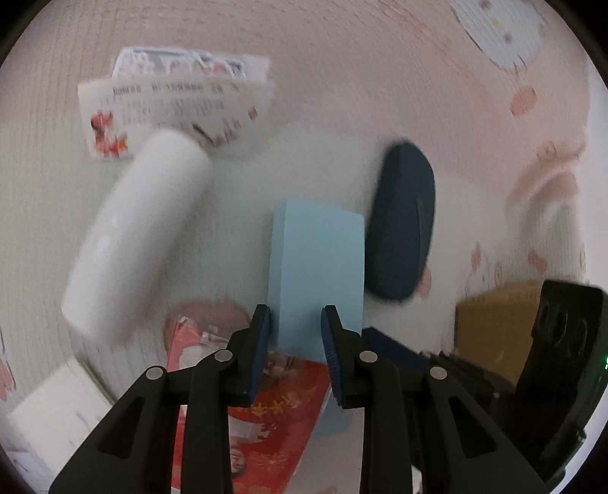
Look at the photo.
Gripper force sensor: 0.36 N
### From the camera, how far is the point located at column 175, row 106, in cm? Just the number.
8.7

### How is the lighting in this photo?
Rather dim and soft

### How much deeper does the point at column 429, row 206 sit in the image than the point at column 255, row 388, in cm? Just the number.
10.7

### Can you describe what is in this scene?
A black two-fingered gripper reaches over a pale cloth with a pink pattern. On the cloth are a light blue block, a rounded white cylinder, a dark oval object and a red packet with printed writing. There are also some light printed packets, a brown box and a pale flat-sided object near the edges.

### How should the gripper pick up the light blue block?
Close the two fingers evenly on opposite sides of the block and lift it straight up so it doesn't knock the things beside it.

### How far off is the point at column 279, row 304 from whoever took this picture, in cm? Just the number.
11.2

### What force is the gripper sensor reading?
0.36 N

